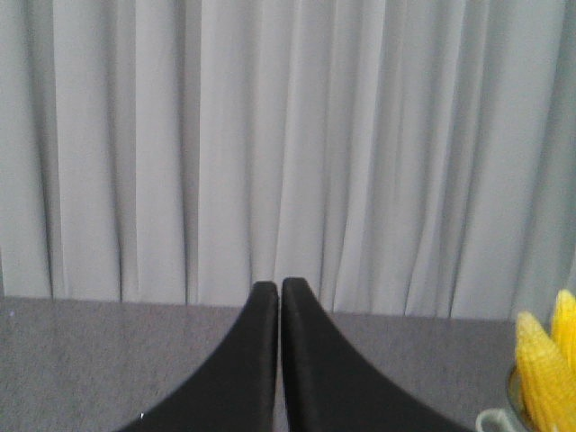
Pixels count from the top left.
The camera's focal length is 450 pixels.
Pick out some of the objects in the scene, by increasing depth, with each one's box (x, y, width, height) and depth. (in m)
yellow corn cob: [516, 312, 60, 120]; 0.387 m
gray curtain: [0, 0, 576, 319]; 0.766 m

